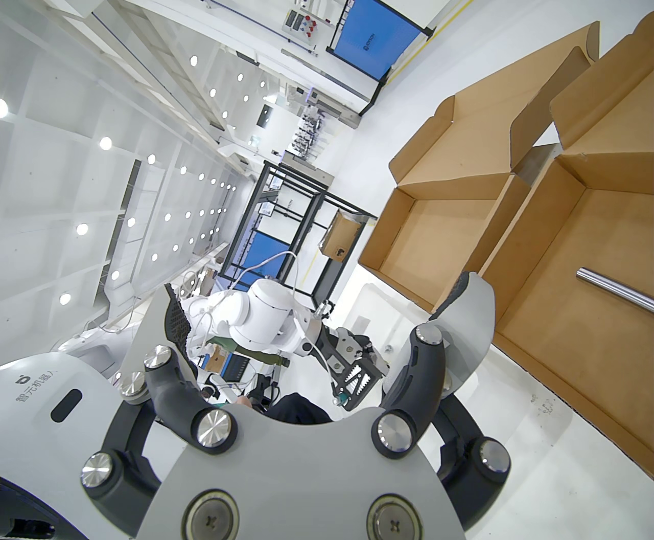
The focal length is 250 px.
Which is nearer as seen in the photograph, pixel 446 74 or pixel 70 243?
pixel 446 74

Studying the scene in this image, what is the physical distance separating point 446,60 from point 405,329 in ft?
9.080

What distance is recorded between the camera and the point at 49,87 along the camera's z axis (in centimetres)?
244.7

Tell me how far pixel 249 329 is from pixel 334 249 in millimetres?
1149

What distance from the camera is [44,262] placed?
122.21 inches

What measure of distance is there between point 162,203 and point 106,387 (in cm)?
525.8

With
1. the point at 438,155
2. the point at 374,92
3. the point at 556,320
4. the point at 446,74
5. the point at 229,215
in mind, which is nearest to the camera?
the point at 556,320

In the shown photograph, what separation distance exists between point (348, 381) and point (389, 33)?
414.1 cm

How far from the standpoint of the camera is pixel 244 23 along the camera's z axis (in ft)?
10.506

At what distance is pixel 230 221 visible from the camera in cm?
612.5

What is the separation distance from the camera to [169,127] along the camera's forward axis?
430.8 cm

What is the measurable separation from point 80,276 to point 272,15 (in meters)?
4.792

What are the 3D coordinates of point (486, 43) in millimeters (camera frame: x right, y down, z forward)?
(1268, -1570, 1592)

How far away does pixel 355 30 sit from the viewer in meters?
3.122

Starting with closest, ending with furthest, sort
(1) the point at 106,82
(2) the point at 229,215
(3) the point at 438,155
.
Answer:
1. (3) the point at 438,155
2. (1) the point at 106,82
3. (2) the point at 229,215

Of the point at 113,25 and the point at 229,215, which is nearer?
the point at 113,25

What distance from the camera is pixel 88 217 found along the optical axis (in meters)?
3.500

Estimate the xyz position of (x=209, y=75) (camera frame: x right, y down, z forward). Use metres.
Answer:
(-1.948, -3.503, 4.522)

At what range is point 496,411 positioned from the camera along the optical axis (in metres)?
0.267

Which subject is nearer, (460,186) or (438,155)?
(460,186)

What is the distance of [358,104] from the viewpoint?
4.048 meters

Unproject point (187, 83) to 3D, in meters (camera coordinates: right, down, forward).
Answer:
(-2.192, -3.113, 4.190)

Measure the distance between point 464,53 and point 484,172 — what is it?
7.838ft
